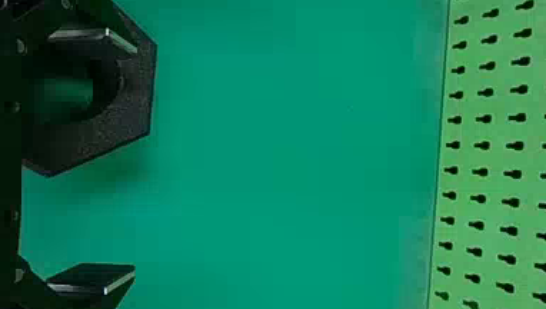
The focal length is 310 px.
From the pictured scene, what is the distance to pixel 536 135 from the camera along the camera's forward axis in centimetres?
51.0

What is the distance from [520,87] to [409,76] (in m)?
0.20

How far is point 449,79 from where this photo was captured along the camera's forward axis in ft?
2.02

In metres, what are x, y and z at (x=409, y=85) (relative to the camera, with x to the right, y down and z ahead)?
(0.250, -0.127, 0.561)

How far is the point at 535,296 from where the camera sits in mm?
500

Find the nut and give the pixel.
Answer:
(127, 119)

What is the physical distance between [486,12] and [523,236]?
16.48 inches

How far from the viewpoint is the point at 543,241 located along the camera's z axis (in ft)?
1.61

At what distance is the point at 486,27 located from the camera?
22.68 inches

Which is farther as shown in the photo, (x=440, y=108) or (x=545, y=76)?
(x=440, y=108)

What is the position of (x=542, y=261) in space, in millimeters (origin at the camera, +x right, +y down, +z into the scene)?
(447, 177, 491)

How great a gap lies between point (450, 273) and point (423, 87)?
1.210 feet

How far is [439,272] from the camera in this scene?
0.60 metres

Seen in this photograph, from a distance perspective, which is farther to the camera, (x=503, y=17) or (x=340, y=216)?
(x=503, y=17)

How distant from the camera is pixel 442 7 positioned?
613 mm

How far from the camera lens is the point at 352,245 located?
0.53m

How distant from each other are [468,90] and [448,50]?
95 mm
